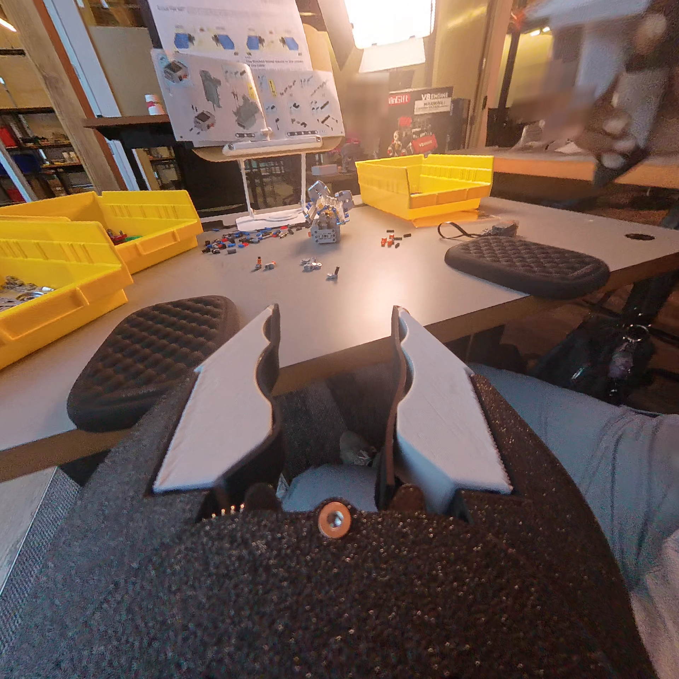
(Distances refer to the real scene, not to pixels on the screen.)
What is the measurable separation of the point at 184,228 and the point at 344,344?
444 millimetres

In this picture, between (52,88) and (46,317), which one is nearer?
(46,317)

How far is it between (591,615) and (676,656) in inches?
11.27

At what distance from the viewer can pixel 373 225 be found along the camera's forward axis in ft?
2.064

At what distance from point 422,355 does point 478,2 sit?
5876mm

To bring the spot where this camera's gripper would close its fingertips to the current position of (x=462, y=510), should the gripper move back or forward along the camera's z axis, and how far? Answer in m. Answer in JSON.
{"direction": "back", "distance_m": 0.093}

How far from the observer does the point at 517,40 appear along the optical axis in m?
1.802

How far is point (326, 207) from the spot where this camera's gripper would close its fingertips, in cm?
41.5

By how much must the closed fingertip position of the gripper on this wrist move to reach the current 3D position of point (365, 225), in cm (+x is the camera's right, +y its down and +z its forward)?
(5.7, -24.0, 48.2)

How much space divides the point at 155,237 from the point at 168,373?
1.218 feet

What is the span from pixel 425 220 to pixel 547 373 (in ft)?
1.497

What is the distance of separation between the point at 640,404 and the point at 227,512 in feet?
4.939

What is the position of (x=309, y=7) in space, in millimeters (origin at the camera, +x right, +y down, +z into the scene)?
(-246, -2764, 2373)

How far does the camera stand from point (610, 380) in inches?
26.92

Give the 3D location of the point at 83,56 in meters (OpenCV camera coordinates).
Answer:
(-2.397, -2.653, 2.669)

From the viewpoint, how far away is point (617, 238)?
45.4 centimetres

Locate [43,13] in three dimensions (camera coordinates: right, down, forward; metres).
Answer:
(-1.794, -1.976, 1.726)

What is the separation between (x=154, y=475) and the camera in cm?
6.3

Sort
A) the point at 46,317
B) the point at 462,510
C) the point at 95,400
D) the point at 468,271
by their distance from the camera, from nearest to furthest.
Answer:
the point at 462,510 < the point at 95,400 < the point at 46,317 < the point at 468,271

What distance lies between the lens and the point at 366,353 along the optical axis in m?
0.283

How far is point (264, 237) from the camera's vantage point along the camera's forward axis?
1.967 ft

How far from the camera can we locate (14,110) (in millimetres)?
4001

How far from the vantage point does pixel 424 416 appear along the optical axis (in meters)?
0.078

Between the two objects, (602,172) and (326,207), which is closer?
(602,172)

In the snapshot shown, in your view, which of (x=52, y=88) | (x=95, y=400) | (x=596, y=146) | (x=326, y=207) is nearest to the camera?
(x=95, y=400)

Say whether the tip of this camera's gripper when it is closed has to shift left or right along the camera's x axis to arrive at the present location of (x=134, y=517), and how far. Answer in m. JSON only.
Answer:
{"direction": "left", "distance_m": 0.040}

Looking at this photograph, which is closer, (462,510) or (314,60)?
(462,510)
